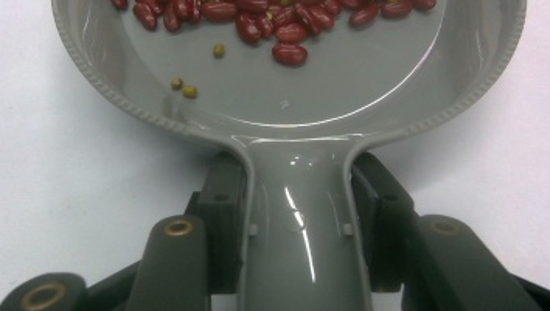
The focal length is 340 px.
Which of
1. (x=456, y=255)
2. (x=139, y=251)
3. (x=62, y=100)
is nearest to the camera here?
(x=456, y=255)

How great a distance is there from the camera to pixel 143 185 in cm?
12.7

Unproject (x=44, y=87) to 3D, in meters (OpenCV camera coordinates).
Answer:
(-0.100, -0.029, 0.140)

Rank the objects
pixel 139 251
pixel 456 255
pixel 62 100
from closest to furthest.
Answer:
1. pixel 456 255
2. pixel 139 251
3. pixel 62 100

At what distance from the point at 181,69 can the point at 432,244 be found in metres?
0.11

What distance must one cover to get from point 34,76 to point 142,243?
0.297 ft

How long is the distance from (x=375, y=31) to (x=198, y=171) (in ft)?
0.34

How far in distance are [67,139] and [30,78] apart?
0.121 ft

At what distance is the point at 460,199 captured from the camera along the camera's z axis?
130mm

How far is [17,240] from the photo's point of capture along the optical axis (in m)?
0.12

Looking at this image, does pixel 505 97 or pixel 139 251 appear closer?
pixel 139 251

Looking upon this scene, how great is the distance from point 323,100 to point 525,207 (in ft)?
0.28

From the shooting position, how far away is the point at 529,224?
0.12 meters

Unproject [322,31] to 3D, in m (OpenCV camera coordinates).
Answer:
(0.021, -0.056, 0.152)

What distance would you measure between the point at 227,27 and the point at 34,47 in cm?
8.9

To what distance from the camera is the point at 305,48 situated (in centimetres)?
14.1

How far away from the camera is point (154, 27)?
144mm

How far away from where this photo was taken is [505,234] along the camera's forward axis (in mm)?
123

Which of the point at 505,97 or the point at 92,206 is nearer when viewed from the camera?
the point at 92,206

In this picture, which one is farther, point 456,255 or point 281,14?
point 281,14

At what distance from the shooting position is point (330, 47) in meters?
0.15

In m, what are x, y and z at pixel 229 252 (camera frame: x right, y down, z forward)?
(-0.010, 0.022, 0.075)

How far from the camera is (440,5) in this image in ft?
0.51
